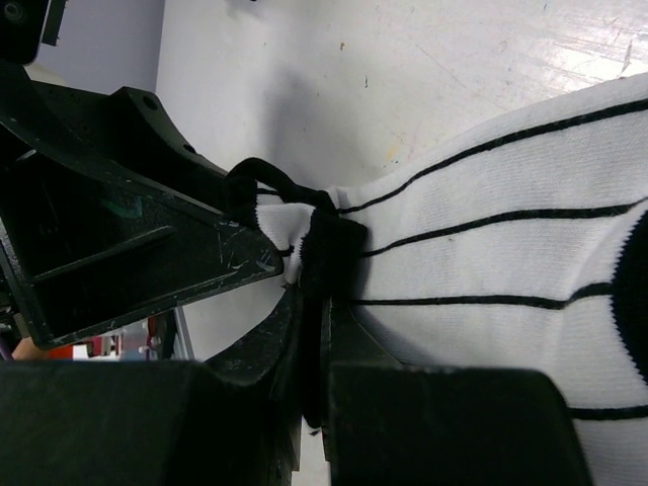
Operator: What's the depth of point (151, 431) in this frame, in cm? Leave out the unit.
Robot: 3
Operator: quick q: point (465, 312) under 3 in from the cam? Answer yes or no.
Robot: No.
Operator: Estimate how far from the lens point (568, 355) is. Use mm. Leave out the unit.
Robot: 75
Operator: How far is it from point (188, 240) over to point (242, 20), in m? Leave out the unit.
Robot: 0.19
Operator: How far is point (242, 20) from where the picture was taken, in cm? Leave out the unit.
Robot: 26
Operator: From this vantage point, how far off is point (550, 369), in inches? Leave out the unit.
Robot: 3
